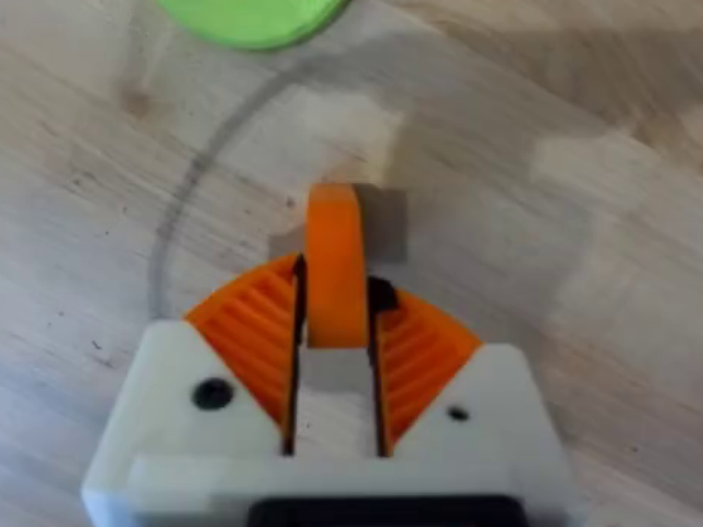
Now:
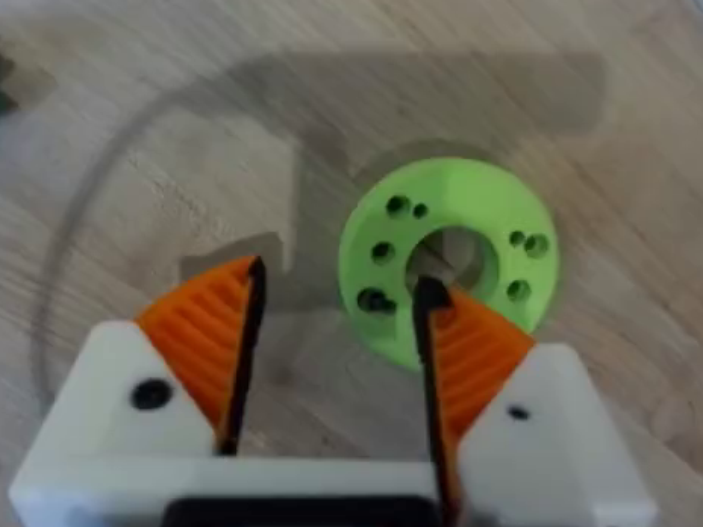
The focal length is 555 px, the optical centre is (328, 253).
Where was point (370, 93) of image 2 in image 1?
out of view
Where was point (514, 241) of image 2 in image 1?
out of view
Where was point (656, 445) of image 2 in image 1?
[559, 105]
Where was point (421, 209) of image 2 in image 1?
out of view
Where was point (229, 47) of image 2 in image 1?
out of view
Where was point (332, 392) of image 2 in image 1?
[190, 110]
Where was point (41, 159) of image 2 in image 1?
out of view
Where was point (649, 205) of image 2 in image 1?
out of view
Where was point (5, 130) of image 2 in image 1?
out of view
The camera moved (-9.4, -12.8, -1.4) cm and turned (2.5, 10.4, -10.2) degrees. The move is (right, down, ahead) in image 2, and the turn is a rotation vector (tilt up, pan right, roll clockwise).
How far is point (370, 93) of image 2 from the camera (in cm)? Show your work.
Match in image 1: out of view, so can't triangulate
Estimated depth ≈ 21.9 cm
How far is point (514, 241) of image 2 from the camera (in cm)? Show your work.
Match in image 1: out of view, so can't triangulate
Estimated depth ≈ 21.9 cm
